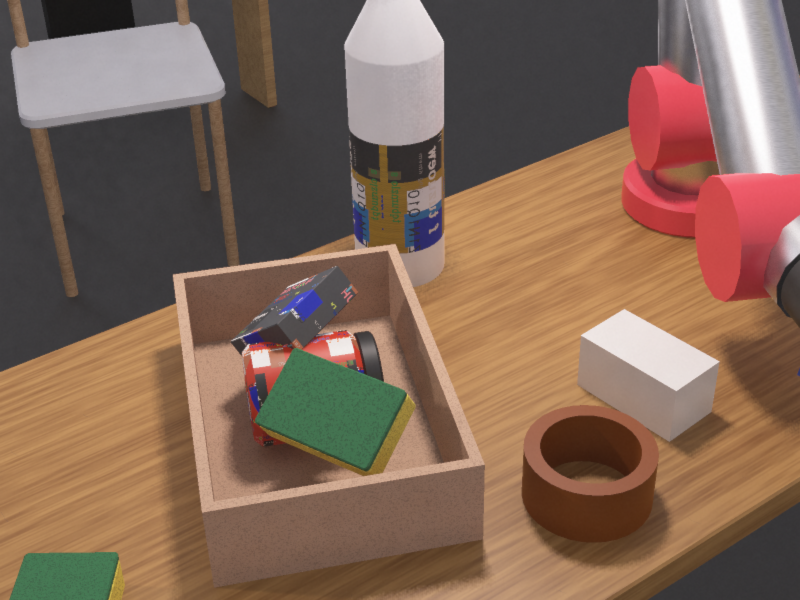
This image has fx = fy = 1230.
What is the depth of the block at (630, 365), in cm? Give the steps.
True size ~ 12.2 cm
Edges: (581, 339), (711, 410)
Size in pixels = sqrt((711 - 581)**2 + (410 - 339)**2) = 148 px
Depth = focal length * true size / size in pixels = 1230 * 12.2 / 148 = 101.4 cm
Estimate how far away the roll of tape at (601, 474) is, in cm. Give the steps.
True size ~ 9.6 cm
Edges: (523, 467), (655, 479)
Size in pixels = sqrt((655 - 523)**2 + (479 - 467)**2) = 133 px
Depth = focal length * true size / size in pixels = 1230 * 9.6 / 133 = 88.8 cm
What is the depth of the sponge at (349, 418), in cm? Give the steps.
True size ~ 10.5 cm
Edges: (273, 385), (398, 439)
Size in pixels = sqrt((398 - 273)**2 + (439 - 385)**2) = 136 px
Depth = focal length * true size / size in pixels = 1230 * 10.5 / 136 = 95.0 cm
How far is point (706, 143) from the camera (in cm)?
120.0
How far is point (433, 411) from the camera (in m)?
0.99
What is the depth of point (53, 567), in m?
0.85
